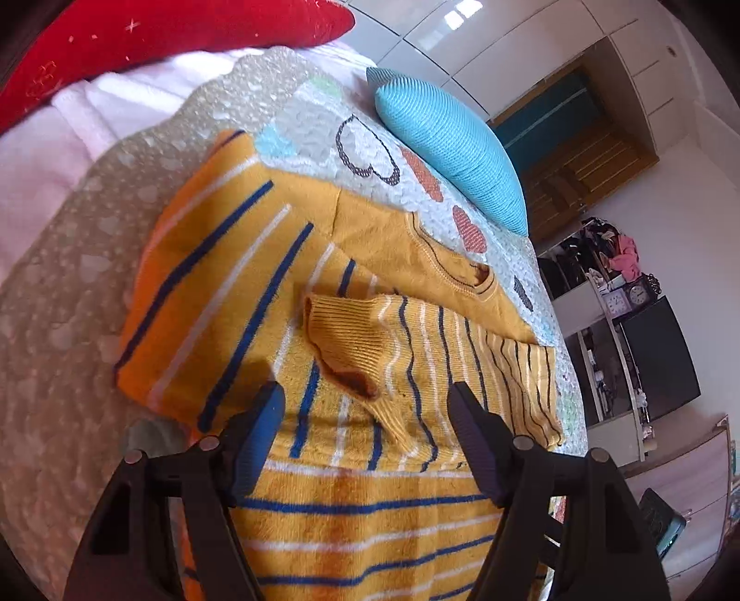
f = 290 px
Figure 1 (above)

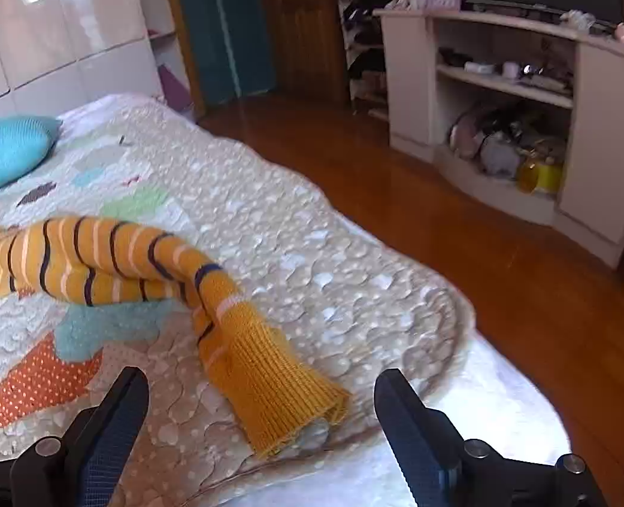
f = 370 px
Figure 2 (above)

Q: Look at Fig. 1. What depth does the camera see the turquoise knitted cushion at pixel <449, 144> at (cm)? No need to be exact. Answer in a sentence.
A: Measured from the camera, the turquoise knitted cushion at pixel <449, 144> is 40cm away.
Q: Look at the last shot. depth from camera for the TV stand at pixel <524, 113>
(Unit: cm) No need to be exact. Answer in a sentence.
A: The TV stand at pixel <524, 113> sits 128cm from the camera.
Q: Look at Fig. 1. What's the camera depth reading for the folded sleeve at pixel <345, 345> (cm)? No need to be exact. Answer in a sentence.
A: From where the picture was taken, the folded sleeve at pixel <345, 345> is about 14cm away.
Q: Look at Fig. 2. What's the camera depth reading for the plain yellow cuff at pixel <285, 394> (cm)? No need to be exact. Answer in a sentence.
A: Relative to the camera, the plain yellow cuff at pixel <285, 394> sits at a depth of 14cm.
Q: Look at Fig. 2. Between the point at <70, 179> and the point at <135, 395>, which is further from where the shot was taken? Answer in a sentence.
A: Of the point at <135, 395> and the point at <70, 179>, the one with the larger depth is the point at <70, 179>.
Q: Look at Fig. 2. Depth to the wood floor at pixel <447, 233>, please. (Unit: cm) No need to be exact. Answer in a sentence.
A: The wood floor at pixel <447, 233> lies at roughly 118cm from the camera.
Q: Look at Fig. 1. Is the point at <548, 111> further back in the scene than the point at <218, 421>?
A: Yes
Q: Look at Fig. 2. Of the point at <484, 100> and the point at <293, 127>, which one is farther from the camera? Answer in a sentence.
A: Between the point at <484, 100> and the point at <293, 127>, the one that lies farther from the camera is the point at <293, 127>.
